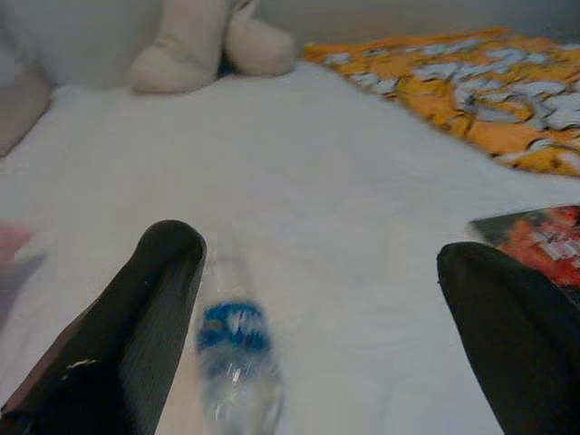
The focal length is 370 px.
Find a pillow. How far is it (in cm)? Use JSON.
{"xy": [24, 88], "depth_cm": 89.3}
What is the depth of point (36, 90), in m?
0.944
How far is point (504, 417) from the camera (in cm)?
7.6
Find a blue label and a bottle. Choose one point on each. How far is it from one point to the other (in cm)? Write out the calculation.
Blue label: at (238, 325), depth ≈ 28.9 cm
Bottle: at (242, 385), depth ≈ 28.3 cm
Offset across the image ≈ 4.4 cm
Depth offset = 28.9 - 28.3 = 0.6 cm
Straight-line distance = sqrt(offset across the image^2 + depth offset^2) = sqrt(4.4^2 + 0.6^2) = 4.4 cm
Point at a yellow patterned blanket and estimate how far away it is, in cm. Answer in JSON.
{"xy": [498, 90], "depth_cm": 79.9}
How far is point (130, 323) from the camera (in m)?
0.063
